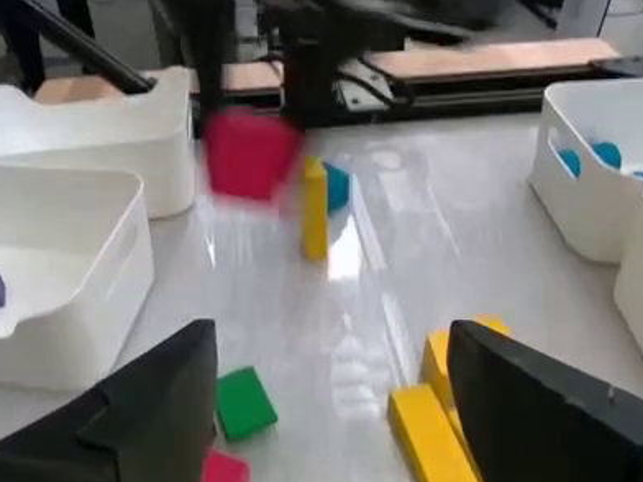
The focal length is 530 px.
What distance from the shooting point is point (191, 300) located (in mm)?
384

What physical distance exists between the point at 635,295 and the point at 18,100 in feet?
1.751

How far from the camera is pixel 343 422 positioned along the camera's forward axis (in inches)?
12.24

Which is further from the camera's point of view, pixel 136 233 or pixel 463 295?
pixel 463 295

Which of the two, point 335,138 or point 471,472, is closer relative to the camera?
point 471,472

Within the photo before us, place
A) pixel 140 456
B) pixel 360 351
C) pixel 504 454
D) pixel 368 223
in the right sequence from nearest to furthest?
pixel 140 456, pixel 504 454, pixel 360 351, pixel 368 223

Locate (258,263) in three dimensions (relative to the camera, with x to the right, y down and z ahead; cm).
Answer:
(-5.0, 1.7, 41.5)

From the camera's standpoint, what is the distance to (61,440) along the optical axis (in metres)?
0.058

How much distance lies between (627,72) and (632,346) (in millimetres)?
383

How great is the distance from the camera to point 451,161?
20.66 inches

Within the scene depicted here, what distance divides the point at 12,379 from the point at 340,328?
0.214m

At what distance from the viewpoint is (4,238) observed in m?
0.417

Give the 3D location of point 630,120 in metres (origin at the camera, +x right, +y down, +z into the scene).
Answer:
(0.267, -0.104, 0.486)

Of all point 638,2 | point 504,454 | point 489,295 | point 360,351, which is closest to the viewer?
point 504,454

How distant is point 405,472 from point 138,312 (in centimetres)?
20.6

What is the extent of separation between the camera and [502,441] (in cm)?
8.7

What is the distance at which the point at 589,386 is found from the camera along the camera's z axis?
77 mm

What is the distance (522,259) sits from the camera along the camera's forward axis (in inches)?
16.43

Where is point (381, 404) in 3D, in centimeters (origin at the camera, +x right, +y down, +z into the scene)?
(3.5, 9.8, 32.1)

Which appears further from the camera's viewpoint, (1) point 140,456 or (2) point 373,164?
(2) point 373,164

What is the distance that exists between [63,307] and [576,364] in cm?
30.6

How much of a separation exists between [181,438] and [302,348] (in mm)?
278

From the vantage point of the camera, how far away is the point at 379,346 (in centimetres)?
35.3
